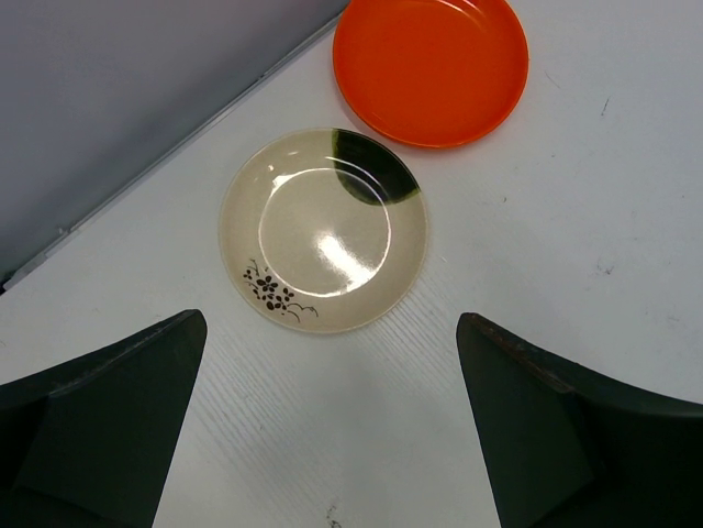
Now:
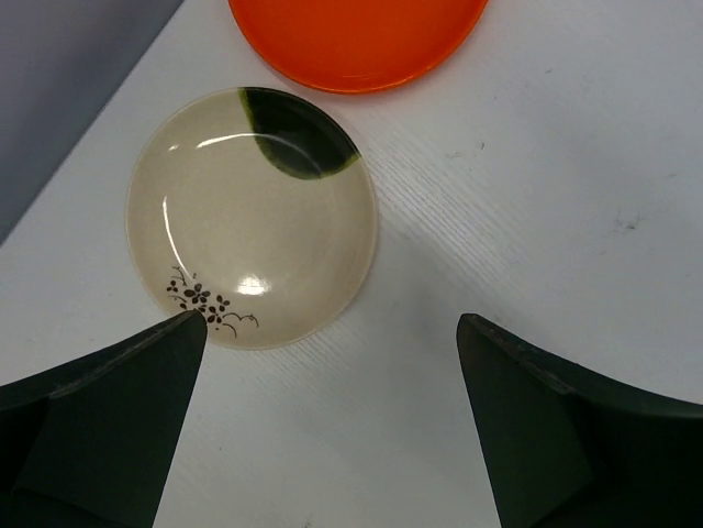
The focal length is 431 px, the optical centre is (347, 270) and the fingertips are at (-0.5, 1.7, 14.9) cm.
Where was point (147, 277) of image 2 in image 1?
[230, 263]
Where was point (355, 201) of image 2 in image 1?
[410, 225]
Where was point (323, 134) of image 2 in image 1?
[392, 172]
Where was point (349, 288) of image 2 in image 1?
[396, 294]
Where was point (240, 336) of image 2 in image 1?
[302, 322]
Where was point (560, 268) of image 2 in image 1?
[556, 298]
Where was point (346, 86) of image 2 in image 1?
[413, 140]
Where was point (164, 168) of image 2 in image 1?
[259, 179]
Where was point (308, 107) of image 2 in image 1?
[384, 150]
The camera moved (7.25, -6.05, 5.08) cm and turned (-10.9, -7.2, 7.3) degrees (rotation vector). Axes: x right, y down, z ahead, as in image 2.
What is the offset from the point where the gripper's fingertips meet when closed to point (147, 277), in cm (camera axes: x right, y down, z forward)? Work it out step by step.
Same point in image 1: (230, 263)
Lens distortion: small
With the camera's turn undone = (230, 263) rotated by (10.9, 7.2, -7.3) degrees = (280, 193)
Disparity in x = 280 − 147 = 133 px
Pixels from centre = 280 − 347 = -67 px
Depth = (focal length × move right − pixels from centre × move ahead) / disparity = (431 × 7.25 − (-67) × 5.08) / 133 = (3124.75 − (-340.36)) / 133 = 3465.11 / 133 = 26.1 cm
Right of the camera = (x − centre x) × depth / focal length = (147 − 347) × 26.1 / 431 = -12.1 cm
Down from the camera = (y − centre y) × depth / focal length = (277 − 270) × 26.1 / 431 = 0.4 cm
From the fingertips = (right, down, depth) − fingertips = (-12.1, 0.4, 26.1) − (-0.5, 1.7, 14.9) = (-11.6, -1.3, 11.2) cm
Between the fingers? no
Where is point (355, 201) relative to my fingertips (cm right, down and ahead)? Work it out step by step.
Same point in image 1: (410, 225)
Lens distortion: small
With the camera's turn undone = (410, 225) rotated by (10.9, 7.2, -7.3) degrees = (458, 125)
Disparity in x = 458 − 355 = 103 px
Pixels from centre = 458 − 347 = 111 px
Depth = (focal length × move right − pixels from centre × move ahead) / disparity = (431 × 7.25 − 111 × 5.08) / 103 = (3124.75 − 563.88) / 103 = 2560.87 / 103 = 24.9 cm
Right of the camera = (x − centre x) × depth / focal length = (355 − 347) × 24.9 / 431 = 0.5 cm
Down from the camera = (y − centre y) × depth / focal length = (201 − 270) × 24.9 / 431 = -4.0 cm
From the fingertips = (right, down, depth) − fingertips = (0.5, -4.0, 24.9) − (-0.5, 1.7, 14.9) = (1.0, -5.7, 10.0) cm
Between the fingers? no
